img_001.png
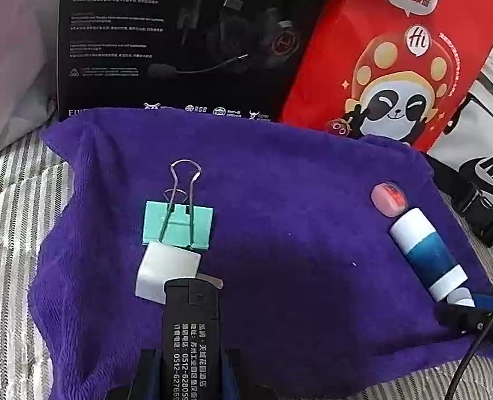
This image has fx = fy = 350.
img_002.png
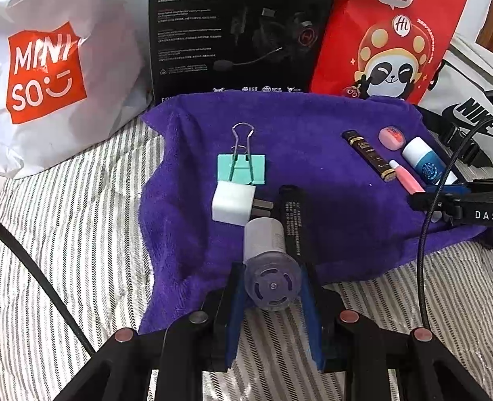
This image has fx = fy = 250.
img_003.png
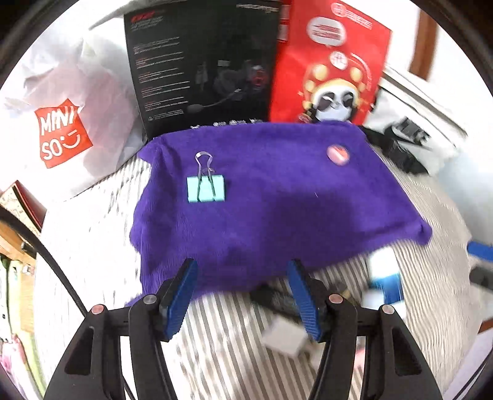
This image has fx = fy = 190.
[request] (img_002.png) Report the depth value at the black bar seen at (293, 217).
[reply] 19.0 centimeters.
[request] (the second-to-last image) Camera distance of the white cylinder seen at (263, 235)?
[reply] 15.3 centimeters.
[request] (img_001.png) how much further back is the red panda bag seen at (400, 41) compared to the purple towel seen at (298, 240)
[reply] 4.2 centimeters.
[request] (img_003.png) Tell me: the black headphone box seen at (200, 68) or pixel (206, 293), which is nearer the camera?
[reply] Pixel (206, 293).
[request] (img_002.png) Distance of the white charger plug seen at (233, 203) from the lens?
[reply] 17.7 centimeters.
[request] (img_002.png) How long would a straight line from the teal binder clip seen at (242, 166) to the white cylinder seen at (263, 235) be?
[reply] 8.1 centimeters.
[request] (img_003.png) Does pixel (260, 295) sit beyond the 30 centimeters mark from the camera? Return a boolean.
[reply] False
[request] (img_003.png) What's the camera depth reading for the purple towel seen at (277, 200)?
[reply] 22.0 centimeters.
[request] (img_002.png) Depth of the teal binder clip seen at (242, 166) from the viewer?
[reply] 21.5 centimeters.
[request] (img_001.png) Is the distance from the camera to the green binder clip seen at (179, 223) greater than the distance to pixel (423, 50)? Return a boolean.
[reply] False
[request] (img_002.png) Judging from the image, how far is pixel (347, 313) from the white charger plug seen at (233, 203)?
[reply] 11.9 centimeters.
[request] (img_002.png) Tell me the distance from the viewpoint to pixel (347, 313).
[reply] 7.2 centimeters.
